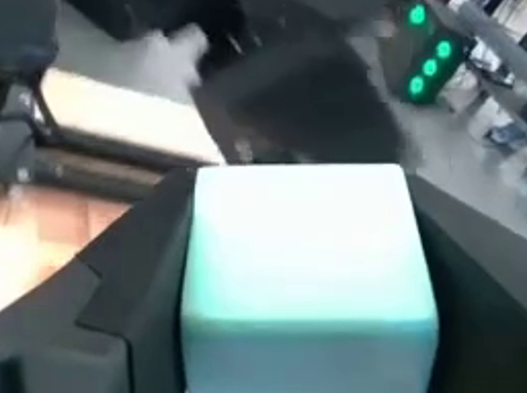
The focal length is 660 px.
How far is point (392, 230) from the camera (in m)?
0.090
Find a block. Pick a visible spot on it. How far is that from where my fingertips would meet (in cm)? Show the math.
Where the fingertips would meet: pixel (281, 215), depth ≈ 10.9 cm
Block: pixel (308, 312), depth ≈ 8.0 cm
Forward = object depth − fingertip depth = 8.0 − 10.9 = -2.9 cm
Right of the fingertips ≈ 0.1 cm
Down from the fingertips ≈ 0.7 cm
Total distance = √(forward² + right² + down²) = √((-2.9)² + 0.1² + 0.7²) = 3.0 cm
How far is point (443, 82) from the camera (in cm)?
363.3
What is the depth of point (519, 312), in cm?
6.5
